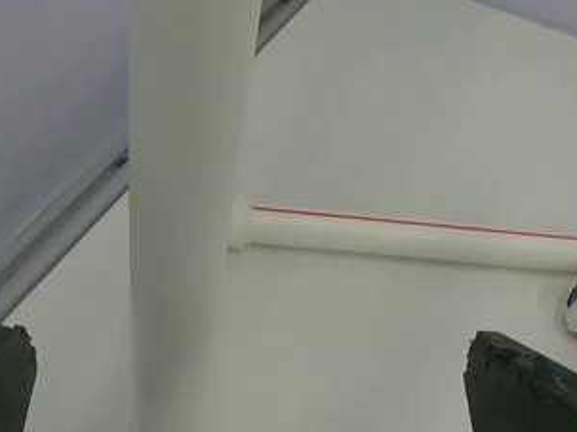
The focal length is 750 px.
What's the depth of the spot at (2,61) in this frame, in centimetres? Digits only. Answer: 42.0
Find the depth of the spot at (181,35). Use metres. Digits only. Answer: 0.170
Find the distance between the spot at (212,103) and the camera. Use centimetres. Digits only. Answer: 18.5
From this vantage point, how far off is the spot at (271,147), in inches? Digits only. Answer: 20.6
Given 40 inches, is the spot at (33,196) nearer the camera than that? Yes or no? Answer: Yes.
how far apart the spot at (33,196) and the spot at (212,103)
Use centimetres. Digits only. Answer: 35.0
